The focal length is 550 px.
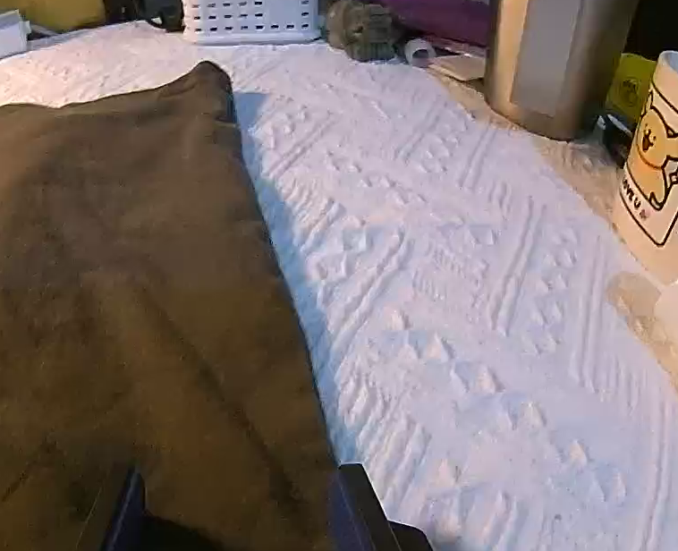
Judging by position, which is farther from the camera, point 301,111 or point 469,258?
point 301,111

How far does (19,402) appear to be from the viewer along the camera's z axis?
0.413 ft

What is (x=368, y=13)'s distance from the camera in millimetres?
331

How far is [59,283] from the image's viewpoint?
0.531 feet

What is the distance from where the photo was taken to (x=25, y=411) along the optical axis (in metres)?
0.12

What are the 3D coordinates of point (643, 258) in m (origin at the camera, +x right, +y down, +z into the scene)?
(0.133, -0.011, 0.214)

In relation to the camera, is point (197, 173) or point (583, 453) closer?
point (583, 453)

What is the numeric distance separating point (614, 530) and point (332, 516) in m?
0.08

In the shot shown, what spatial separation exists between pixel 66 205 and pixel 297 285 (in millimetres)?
96

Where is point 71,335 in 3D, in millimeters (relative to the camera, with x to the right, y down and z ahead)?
(-78, 17, 147)

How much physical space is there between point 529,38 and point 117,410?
0.25 m

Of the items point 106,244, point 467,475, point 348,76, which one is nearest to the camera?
point 467,475

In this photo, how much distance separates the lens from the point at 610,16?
0.775ft

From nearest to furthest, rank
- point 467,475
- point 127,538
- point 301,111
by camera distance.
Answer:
point 127,538 → point 467,475 → point 301,111

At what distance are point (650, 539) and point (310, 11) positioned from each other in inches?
14.41

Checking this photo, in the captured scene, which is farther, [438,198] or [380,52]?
[380,52]

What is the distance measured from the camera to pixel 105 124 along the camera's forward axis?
0.814ft

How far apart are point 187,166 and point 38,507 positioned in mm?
154

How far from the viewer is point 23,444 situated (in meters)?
0.12

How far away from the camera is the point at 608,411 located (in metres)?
0.16

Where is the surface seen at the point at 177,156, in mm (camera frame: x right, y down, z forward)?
(-68, -52, 228)

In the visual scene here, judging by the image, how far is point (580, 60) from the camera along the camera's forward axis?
0.25 m

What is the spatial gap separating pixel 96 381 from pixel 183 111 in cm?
17.0
